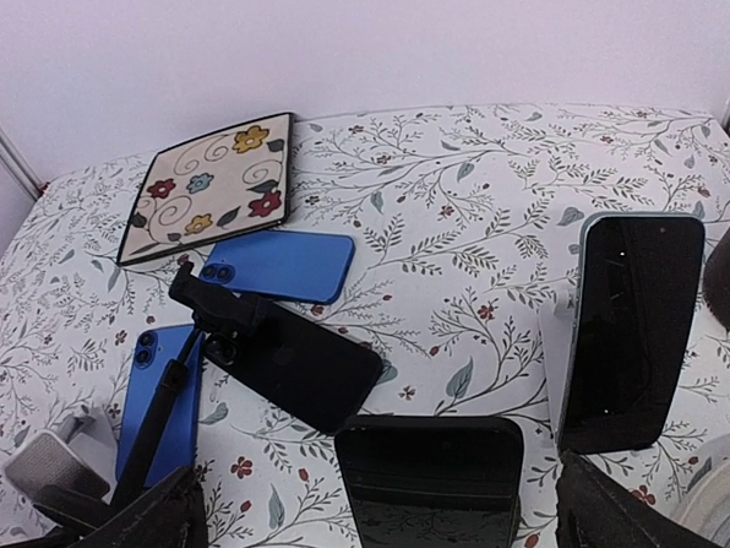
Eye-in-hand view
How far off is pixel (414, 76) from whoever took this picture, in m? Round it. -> Roughly 0.46 m from the viewpoint.
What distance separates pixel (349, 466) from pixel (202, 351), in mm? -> 226 mm
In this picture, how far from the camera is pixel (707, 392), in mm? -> I'd estimate 228 mm.
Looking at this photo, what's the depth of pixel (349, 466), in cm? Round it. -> About 15 cm.
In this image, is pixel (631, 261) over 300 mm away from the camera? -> No
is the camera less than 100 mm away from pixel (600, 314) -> No
